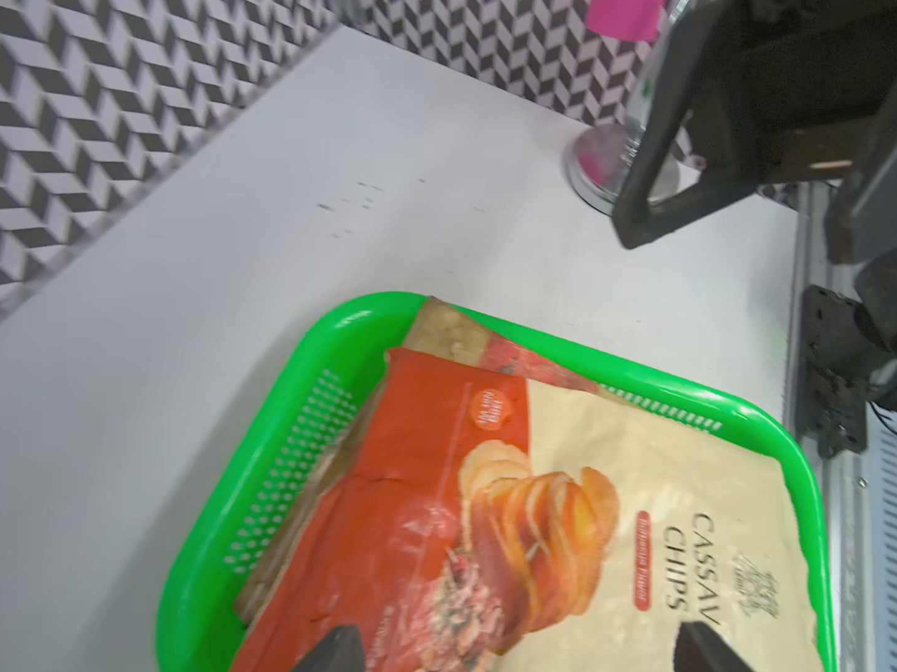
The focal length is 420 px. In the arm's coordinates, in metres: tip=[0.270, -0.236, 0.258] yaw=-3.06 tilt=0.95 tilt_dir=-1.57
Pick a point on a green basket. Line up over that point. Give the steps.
Green basket: pixel (673, 380)
Where the gripper would land: (458, 618)
Error right in the picture ≈ 0.154 m
Error up in the picture ≈ 0.145 m
Picture right, in the arm's axes = (cos(yaw), sin(yaw)) = (cos(-3.06), sin(-3.06)) = (-0.997, -0.082)
Picture up, in the arm's axes = (-sin(yaw), cos(yaw)) = (0.082, -0.997)
Move = error right × picture right + error up × picture up = 0.154 × (-0.997, -0.082) + 0.145 × (0.082, -0.997) = (-0.142, -0.157) m
New position = tip + move = (0.270, -0.236) + (-0.142, -0.157) = (0.128, -0.393) m
Distance to move = √((-0.142)² + (-0.157)²) = 0.212 m
Lined up already (within 0.02 m)? 0.212 ≥ 0.02, so no
